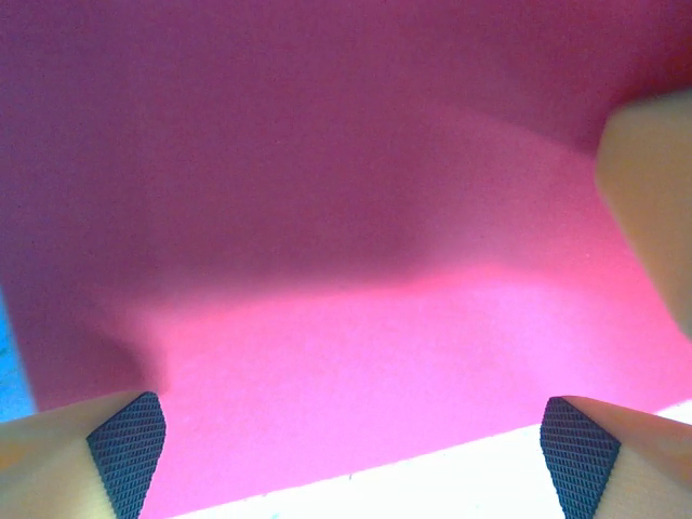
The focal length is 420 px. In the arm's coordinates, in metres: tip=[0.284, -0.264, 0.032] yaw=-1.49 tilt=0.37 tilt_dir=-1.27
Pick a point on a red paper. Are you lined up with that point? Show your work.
Red paper: pixel (324, 216)
Where the gripper would land: (323, 358)
Error right in the image ≈ 0.001 m
Error up in the image ≈ 0.039 m
Image right, in the arm's axes = (cos(yaw), sin(yaw)) = (cos(-1.49), sin(-1.49)) = (0.081, -0.997)
Image up, in the arm's axes = (-sin(yaw), cos(yaw)) = (0.997, 0.081)
Move = error right * image right + error up * image up = 0.001 * (0.081, -0.997) + 0.039 * (0.997, 0.081) = (0.039, 0.002) m
New position = tip + move = (0.284, -0.264) + (0.039, 0.002) = (0.323, -0.262) m
Distance to move = sqrt(0.039^2 + 0.002^2) = 0.039 m
Lined up (within 0.02 m)? 0.039 >= 0.02, so no
